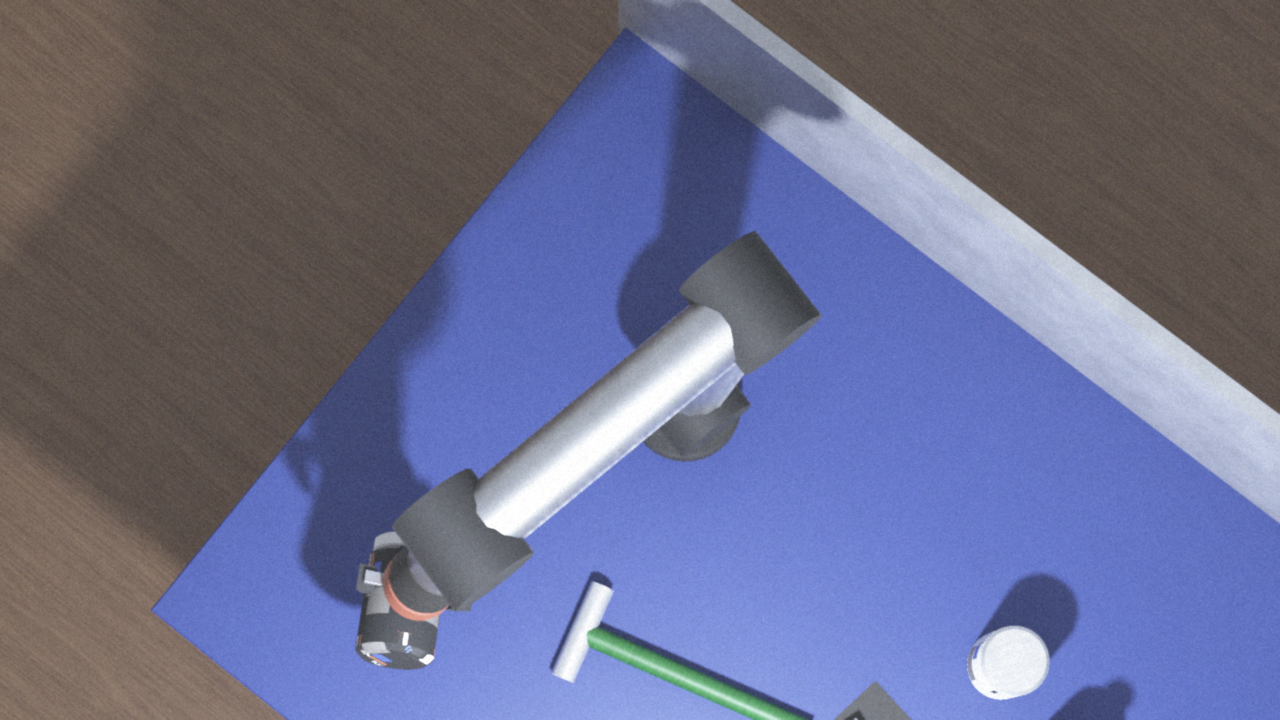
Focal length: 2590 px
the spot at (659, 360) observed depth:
2.48 metres
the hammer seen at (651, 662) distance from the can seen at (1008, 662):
0.39 metres
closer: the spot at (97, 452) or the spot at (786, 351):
The spot at (786, 351)
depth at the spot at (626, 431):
2.48 metres
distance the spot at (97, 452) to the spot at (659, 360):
1.38 metres
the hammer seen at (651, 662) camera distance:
2.84 metres
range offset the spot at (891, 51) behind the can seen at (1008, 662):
0.97 metres
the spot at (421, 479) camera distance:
2.89 metres
